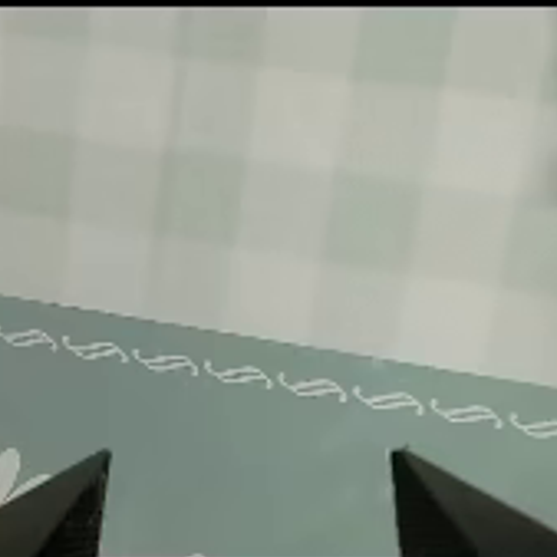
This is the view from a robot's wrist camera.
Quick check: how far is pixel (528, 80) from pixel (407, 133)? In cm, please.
Close to 5.5 centimeters.
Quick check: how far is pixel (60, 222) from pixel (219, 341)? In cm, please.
Close to 9.6 centimeters.
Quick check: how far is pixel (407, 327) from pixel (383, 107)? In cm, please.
Close to 9.9 centimeters.
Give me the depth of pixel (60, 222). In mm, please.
362 millimeters or so.
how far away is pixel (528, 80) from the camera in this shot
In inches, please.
Close to 13.2 inches.
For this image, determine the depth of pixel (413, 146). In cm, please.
The depth is 34.3 centimeters.
